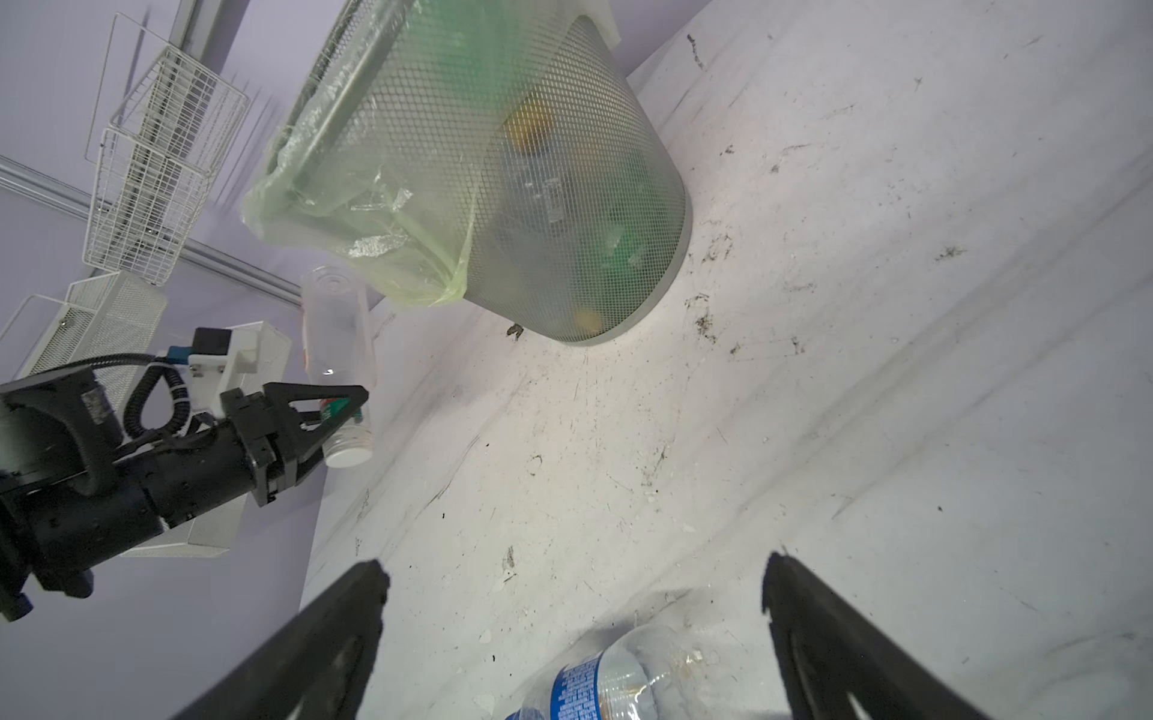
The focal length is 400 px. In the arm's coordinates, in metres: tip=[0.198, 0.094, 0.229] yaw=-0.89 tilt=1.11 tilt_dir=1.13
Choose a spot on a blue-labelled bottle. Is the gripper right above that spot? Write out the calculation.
Blue-labelled bottle: at (598, 679)
Going straight down, the gripper lands at: (817, 578)
Offset right in the image: about -0.121 m
Offset up in the image: about -0.053 m
Image right, in the arm's axes = (cos(yaw), sin(yaw)) = (cos(-0.89), sin(-0.89)) = (0.629, -0.777)
Image up, in the arm's axes = (-sin(yaw), cos(yaw)) = (0.777, 0.629)
Move = offset right * image right + offset up * image up = -0.121 * (0.629, -0.777) + (-0.053) * (0.777, 0.629) = (-0.117, 0.061) m
Goal = tip + move = (0.198, 0.094) + (-0.117, 0.061) = (0.081, 0.155) m
Length of the move = sqrt((-0.117)^2 + 0.061^2) = 0.132 m
Lined up (within 0.02 m)? 0.132 >= 0.02, so no
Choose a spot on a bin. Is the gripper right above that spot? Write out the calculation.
Bin: at (531, 186)
Going straight down, the gripper lands at: (817, 578)
Offset right in the image: about -0.073 m
Offset up in the image: about 0.208 m
Image right, in the arm's axes = (cos(yaw), sin(yaw)) = (cos(-0.89), sin(-0.89)) = (0.629, -0.777)
Image up, in the arm's axes = (-sin(yaw), cos(yaw)) = (0.777, 0.629)
Move = offset right * image right + offset up * image up = -0.073 * (0.629, -0.777) + 0.208 * (0.777, 0.629) = (0.116, 0.188) m
Goal = tip + move = (0.198, 0.094) + (0.116, 0.188) = (0.314, 0.282) m
Length of the move = sqrt(0.116^2 + 0.188^2) = 0.221 m
Lined up (within 0.02 m)? 0.221 >= 0.02, so no
